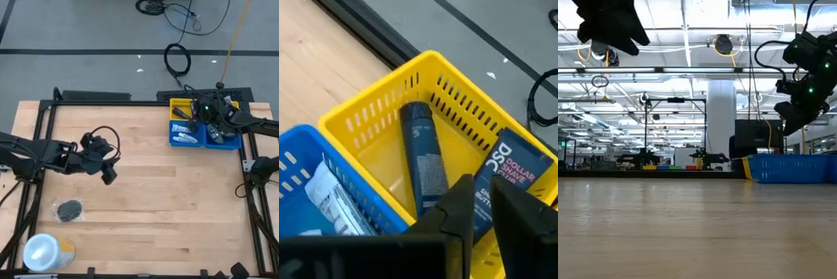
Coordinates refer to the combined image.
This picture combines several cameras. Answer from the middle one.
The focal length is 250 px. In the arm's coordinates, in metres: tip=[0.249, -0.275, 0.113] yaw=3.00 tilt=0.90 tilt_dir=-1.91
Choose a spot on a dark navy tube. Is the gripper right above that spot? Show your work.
Dark navy tube: at (426, 164)
Where the gripper would land: (437, 228)
Offset right in the picture: about -0.015 m
Offset up in the picture: about 0.042 m
Picture right, in the arm's axes = (cos(yaw), sin(yaw)) = (cos(3.00), sin(3.00)) = (-0.990, 0.141)
Picture up, in the arm's axes = (-sin(yaw), cos(yaw)) = (-0.141, -0.990)
Move = offset right * picture right + offset up * picture up = -0.015 * (-0.990, 0.141) + 0.042 * (-0.141, -0.990) = (0.009, -0.044) m
Target = tip + move = (0.249, -0.275) + (0.009, -0.044) = (0.258, -0.319) m
Length of the move = sqrt(0.009^2 + (-0.044)^2) = 0.045 m
Lined up (within 0.02 m)? 0.045 >= 0.02, so no
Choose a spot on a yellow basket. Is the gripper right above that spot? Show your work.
Yellow basket: at (374, 104)
Where the gripper would land: (437, 228)
Offset right in the picture: about -0.059 m
Offset up in the picture: about 0.079 m
Picture right, in the arm's axes = (cos(yaw), sin(yaw)) = (cos(3.00), sin(3.00)) = (-0.990, 0.141)
Picture up, in the arm's axes = (-sin(yaw), cos(yaw)) = (-0.141, -0.990)
Move = offset right * picture right + offset up * picture up = -0.059 * (-0.990, 0.141) + 0.079 * (-0.141, -0.990) = (0.047, -0.087) m
Target = tip + move = (0.249, -0.275) + (0.047, -0.087) = (0.296, -0.362) m
Length of the move = sqrt(0.047^2 + (-0.087)^2) = 0.099 m
Lined up (within 0.02 m)? 0.099 >= 0.02, so no
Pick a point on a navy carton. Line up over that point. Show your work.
Navy carton: at (523, 157)
Where the gripper would land: (437, 228)
Offset right in the picture: about 0.056 m
Offset up in the picture: about 0.045 m
Picture right, in the arm's axes = (cos(yaw), sin(yaw)) = (cos(3.00), sin(3.00)) = (-0.990, 0.141)
Picture up, in the arm's axes = (-sin(yaw), cos(yaw)) = (-0.141, -0.990)
Move = offset right * picture right + offset up * picture up = 0.056 * (-0.990, 0.141) + 0.045 * (-0.141, -0.990) = (-0.062, -0.037) m
Target = tip + move = (0.249, -0.275) + (-0.062, -0.037) = (0.187, -0.312) m
Length of the move = sqrt((-0.062)^2 + (-0.037)^2) = 0.072 m
Already lined up (within 0.02 m)? 0.072 >= 0.02, so no
